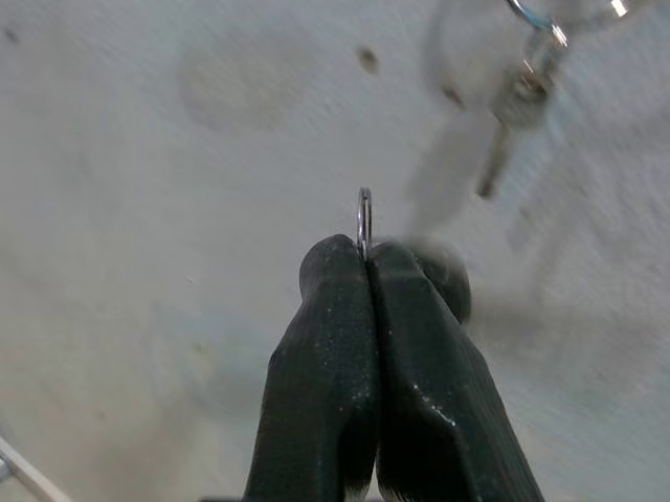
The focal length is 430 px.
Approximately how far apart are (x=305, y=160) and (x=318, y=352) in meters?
0.16

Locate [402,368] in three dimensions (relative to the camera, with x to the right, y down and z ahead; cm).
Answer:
(0.9, 1.7, 6.0)

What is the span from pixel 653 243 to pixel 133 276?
0.32m

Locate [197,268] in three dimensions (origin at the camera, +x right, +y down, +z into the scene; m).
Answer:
(-0.092, 0.012, 0.282)

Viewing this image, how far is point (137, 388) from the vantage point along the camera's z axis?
40.4 cm

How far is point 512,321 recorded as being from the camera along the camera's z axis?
0.18 meters

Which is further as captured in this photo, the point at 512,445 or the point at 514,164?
the point at 514,164

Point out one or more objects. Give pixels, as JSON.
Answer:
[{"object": "thin metal ring", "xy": [363, 218]}]

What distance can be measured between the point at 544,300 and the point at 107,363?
0.40 metres

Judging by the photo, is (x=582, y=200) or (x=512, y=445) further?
(x=582, y=200)

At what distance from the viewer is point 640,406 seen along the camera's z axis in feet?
0.57

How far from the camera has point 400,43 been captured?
16.2 centimetres

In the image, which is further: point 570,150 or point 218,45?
point 218,45

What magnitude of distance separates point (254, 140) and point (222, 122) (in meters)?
0.02

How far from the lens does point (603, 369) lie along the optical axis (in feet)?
0.57

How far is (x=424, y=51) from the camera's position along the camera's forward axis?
0.520ft

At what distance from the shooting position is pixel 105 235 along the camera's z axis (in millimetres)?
325

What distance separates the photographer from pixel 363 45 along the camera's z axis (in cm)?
17.1
